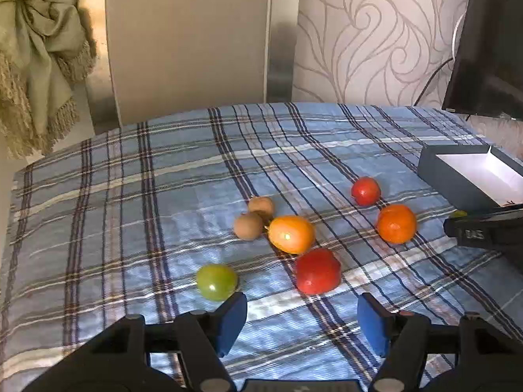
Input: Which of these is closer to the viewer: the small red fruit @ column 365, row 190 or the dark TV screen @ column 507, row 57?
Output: the small red fruit
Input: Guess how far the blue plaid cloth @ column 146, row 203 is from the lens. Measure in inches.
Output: 11.0 inches
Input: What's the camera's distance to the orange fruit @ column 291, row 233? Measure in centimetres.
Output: 23.5 centimetres
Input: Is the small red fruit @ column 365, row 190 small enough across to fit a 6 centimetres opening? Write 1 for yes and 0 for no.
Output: 1
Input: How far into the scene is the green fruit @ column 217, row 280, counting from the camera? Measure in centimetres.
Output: 19.6 centimetres
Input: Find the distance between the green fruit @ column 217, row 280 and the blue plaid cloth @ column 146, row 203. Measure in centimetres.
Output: 15.0 centimetres
